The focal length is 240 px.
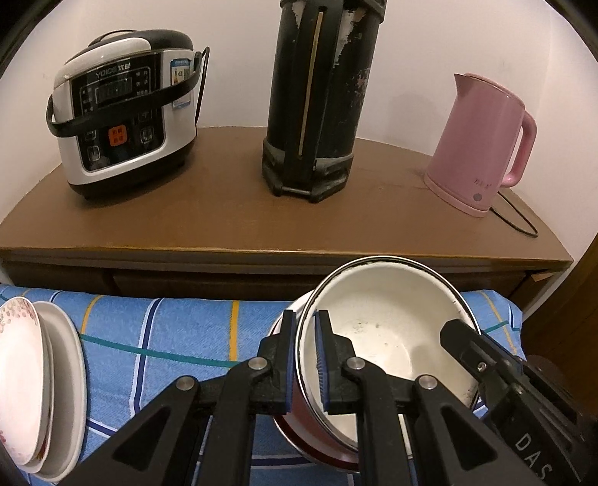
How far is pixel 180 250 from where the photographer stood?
183 mm

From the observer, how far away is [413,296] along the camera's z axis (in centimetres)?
13.3

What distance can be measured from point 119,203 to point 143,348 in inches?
6.94

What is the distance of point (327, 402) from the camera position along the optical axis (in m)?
0.06

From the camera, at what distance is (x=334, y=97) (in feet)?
0.64

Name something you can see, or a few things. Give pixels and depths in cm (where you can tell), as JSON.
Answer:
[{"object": "white bowl", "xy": [388, 337], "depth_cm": 14.0}, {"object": "red bowl", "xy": [296, 421], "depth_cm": 8.6}, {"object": "rice cooker", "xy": [125, 111], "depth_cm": 16.4}, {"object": "brown wooden cabinet", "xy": [231, 222], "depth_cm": 21.8}, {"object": "flowered plate", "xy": [14, 376]}, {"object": "blue checked cloth", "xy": [177, 333], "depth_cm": 16.9}]

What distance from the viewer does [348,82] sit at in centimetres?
19.1

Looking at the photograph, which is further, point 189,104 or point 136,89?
point 189,104

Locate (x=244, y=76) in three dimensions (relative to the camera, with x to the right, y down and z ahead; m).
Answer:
(-0.117, -0.360, 0.406)

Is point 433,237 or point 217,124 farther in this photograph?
point 217,124

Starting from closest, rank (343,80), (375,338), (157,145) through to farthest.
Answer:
(375,338), (343,80), (157,145)

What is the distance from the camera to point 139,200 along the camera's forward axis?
0.23 meters

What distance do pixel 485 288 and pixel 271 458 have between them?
0.36m

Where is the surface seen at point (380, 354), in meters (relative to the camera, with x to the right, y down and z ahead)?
(0.054, 0.074, 0.137)

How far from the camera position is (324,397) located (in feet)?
0.21

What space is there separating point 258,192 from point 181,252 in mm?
118

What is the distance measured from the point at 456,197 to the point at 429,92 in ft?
1.10

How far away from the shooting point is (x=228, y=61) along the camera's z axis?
37.5 centimetres
